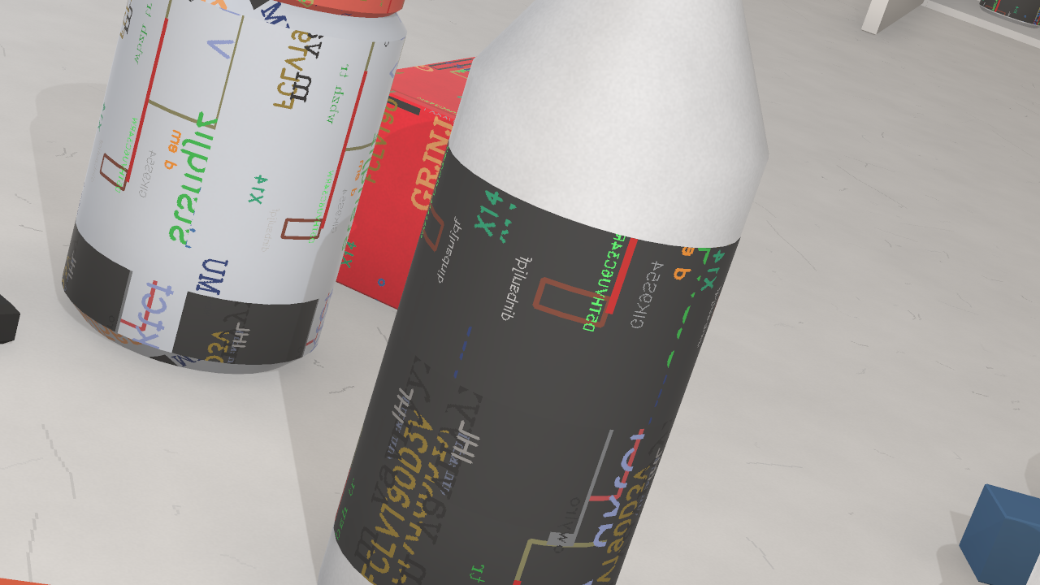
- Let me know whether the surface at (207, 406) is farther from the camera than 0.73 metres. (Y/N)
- N
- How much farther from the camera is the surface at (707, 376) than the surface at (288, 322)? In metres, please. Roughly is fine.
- Depth difference is 0.12 metres.
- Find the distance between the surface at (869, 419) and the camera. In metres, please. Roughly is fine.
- 0.64 metres.
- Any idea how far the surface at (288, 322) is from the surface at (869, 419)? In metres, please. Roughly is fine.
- Roughly 0.23 metres in a straight line.
